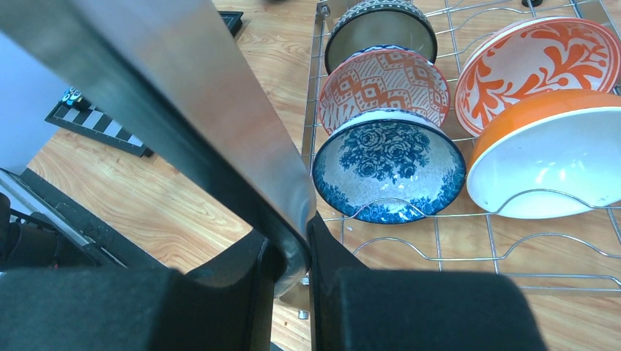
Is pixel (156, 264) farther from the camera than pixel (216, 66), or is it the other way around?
Pixel (156, 264) is deeper.

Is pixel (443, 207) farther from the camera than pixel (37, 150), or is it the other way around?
Pixel (37, 150) is deeper.

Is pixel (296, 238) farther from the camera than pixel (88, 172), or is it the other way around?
Pixel (88, 172) is deeper.

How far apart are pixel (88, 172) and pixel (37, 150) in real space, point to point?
Somewhere around 235 millimeters.

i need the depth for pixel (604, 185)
About 223 millimeters from the camera.

